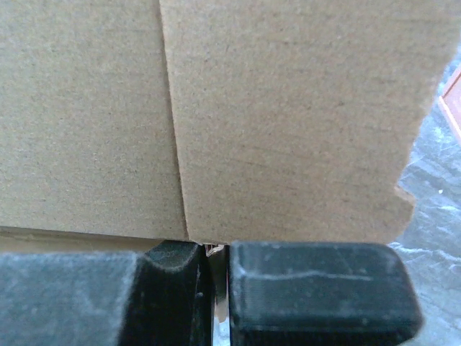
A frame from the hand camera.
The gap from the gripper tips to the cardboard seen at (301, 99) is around 91 millimeters.
